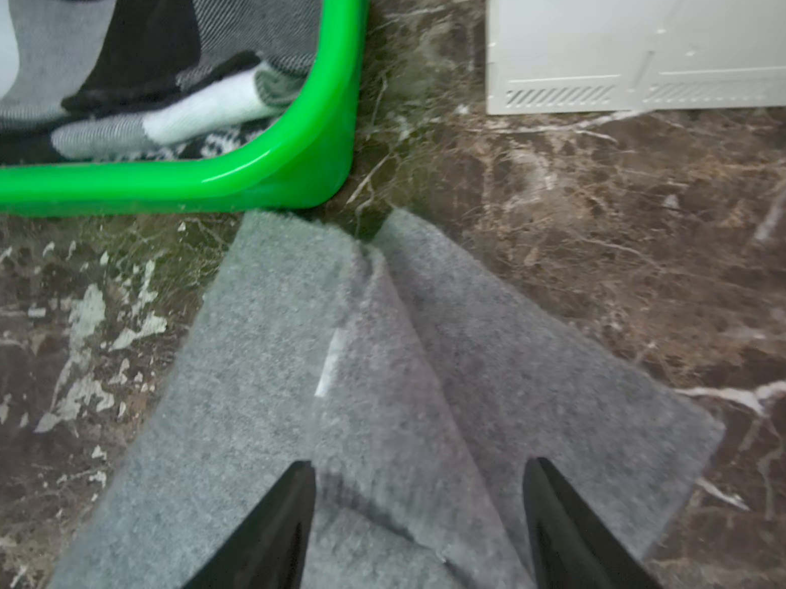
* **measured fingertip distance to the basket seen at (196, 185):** 0.137 m
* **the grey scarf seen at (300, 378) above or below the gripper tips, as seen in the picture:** Above
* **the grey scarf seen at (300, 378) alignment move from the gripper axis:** Left by 0.061 m; down by 0.030 m
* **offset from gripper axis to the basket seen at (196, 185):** Left by 0.093 m; up by 0.060 m
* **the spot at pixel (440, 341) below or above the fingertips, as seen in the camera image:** Above
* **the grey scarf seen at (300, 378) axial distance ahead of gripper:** 0.075 m
